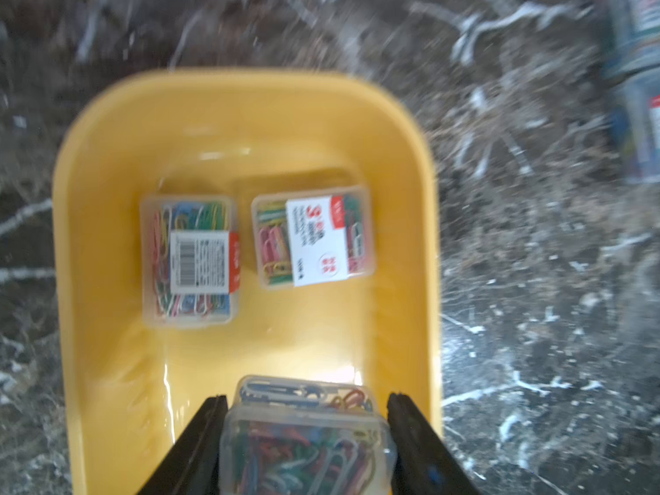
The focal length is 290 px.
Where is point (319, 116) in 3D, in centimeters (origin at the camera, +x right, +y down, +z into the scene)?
(-0.6, -6.6, 15.7)

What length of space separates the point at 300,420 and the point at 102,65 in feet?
0.71

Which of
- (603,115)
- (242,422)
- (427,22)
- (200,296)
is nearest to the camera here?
(242,422)

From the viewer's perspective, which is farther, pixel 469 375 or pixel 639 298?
pixel 639 298

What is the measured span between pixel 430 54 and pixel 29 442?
1.154ft

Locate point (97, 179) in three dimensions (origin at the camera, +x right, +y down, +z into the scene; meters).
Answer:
(-0.104, -0.028, 0.121)

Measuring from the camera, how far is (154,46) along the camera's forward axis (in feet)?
0.57

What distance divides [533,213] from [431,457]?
21.1cm

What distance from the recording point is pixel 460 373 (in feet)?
0.73

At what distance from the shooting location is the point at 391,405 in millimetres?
92

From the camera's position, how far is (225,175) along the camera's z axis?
7.05 inches

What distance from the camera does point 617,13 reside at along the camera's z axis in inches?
8.40

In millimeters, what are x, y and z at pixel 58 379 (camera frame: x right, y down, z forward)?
(-170, 77, 169)

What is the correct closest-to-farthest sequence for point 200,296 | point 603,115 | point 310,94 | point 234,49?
point 310,94
point 200,296
point 234,49
point 603,115

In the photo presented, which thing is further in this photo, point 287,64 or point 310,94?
point 287,64

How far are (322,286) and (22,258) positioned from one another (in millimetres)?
186

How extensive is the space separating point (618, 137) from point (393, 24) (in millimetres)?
182

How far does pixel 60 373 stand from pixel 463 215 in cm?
28.2

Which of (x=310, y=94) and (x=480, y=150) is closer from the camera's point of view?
(x=310, y=94)

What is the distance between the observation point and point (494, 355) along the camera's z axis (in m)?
0.23

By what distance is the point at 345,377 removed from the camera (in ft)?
0.66

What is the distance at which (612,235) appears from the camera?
24.1 centimetres

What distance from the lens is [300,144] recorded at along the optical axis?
0.602 ft
